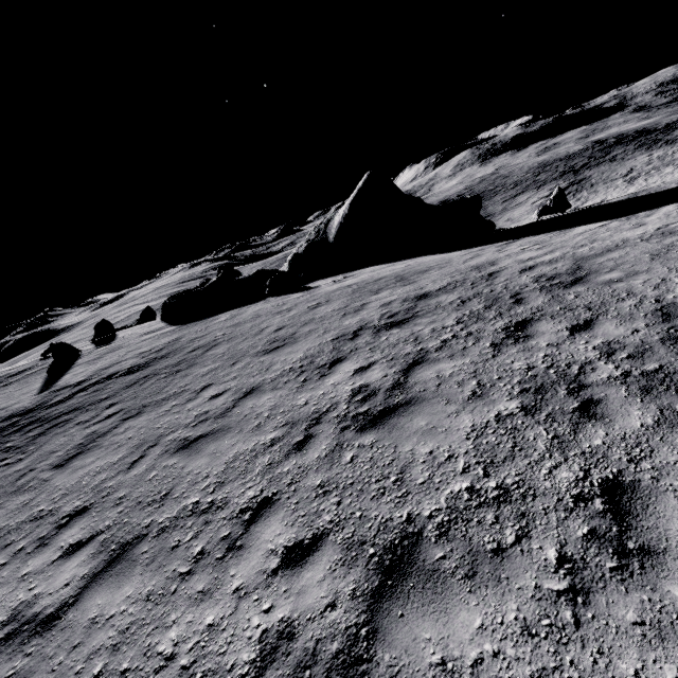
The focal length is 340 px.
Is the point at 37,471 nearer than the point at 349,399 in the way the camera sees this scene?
No

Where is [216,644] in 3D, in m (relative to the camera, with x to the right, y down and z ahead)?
(-1.20, 2.99, 3.32)

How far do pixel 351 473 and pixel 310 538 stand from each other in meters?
1.01

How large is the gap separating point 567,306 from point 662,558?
519cm

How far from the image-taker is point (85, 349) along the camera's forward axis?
78.5 feet

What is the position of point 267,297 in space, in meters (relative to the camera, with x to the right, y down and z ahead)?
(-4.77, -2.79, 22.62)

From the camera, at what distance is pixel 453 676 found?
2.51m

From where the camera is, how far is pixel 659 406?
12.9 ft

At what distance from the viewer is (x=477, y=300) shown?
8789 millimetres

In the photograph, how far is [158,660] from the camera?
338 centimetres

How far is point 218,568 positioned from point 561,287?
844 cm

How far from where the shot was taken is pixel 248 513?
4746 mm

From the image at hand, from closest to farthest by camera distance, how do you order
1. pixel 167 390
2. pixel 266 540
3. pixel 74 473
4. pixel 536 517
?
1. pixel 536 517
2. pixel 266 540
3. pixel 74 473
4. pixel 167 390

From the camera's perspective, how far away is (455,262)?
47.2 feet

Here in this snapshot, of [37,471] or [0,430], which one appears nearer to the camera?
[37,471]

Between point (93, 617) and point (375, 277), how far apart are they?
560 inches

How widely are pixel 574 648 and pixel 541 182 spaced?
2495 inches

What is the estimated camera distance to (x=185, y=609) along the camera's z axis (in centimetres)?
377

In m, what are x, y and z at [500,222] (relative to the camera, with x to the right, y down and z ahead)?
(20.54, -14.75, 43.09)

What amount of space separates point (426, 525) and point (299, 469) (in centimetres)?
218

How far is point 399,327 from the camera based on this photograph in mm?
8906

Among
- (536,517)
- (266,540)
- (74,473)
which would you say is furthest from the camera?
(74,473)

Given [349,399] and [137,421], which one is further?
[137,421]
